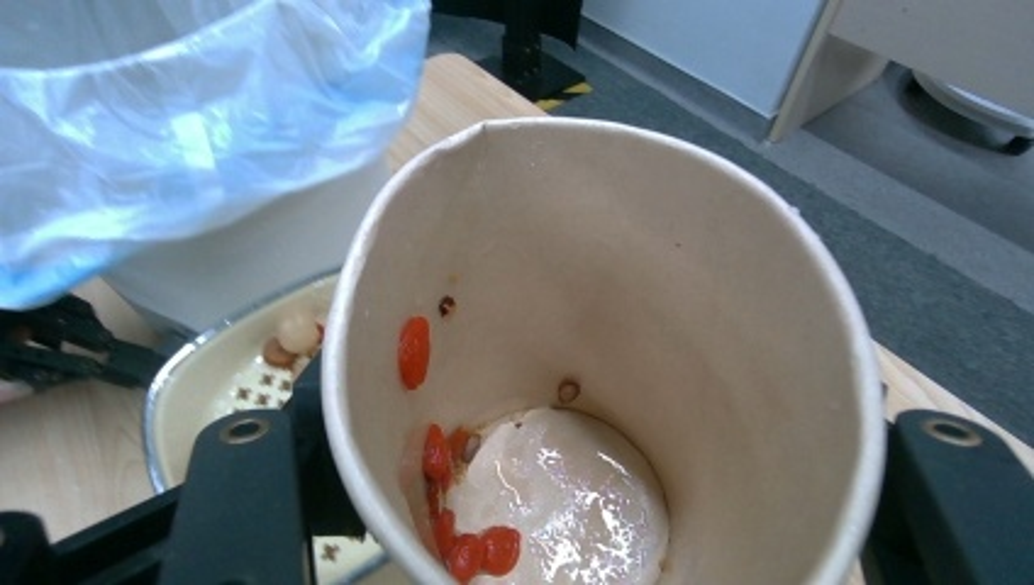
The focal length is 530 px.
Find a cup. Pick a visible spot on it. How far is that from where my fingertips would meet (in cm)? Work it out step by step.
Where the fingertips would meet: at (557, 323), depth ≈ 11.2 cm
Cup: at (640, 279), depth ≈ 12.0 cm
Ahead = object depth − fingertip depth = 12.0 − 11.2 = 0.8 cm
Right of the fingertips ≈ 1.9 cm
Down from the fingertips ≈ -1.0 cm
Total distance = √(ahead² + right² + down²) = √(0.8² + 1.9² + (-1.0)²) = 2.3 cm
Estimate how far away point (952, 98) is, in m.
1.529
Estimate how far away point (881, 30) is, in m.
1.189
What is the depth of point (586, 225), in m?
0.116
